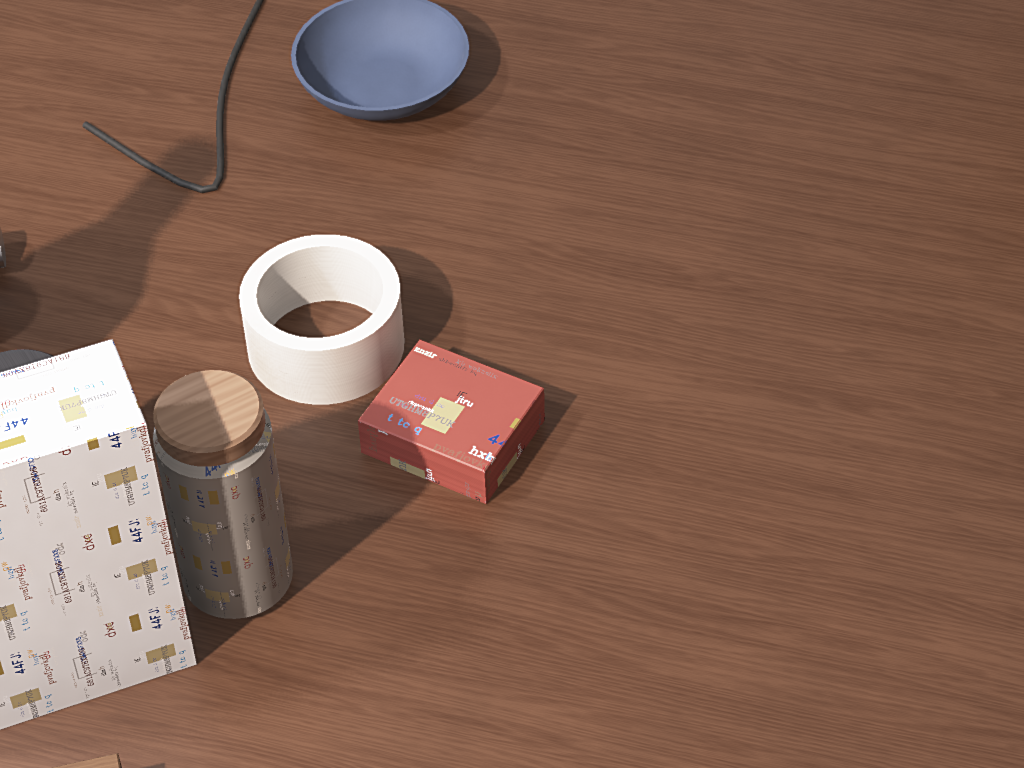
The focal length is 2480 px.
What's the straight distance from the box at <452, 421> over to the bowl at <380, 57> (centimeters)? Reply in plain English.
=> Somewhere around 36 cm.
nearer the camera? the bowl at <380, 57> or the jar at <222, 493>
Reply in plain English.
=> That would be the jar.
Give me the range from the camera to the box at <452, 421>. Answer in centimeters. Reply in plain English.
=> Looks like 143 cm.
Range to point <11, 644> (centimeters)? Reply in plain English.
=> Roughly 129 cm.
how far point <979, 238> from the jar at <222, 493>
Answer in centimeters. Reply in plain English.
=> About 54 cm apart.
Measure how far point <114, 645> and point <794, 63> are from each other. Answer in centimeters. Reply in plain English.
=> Roughly 64 cm.
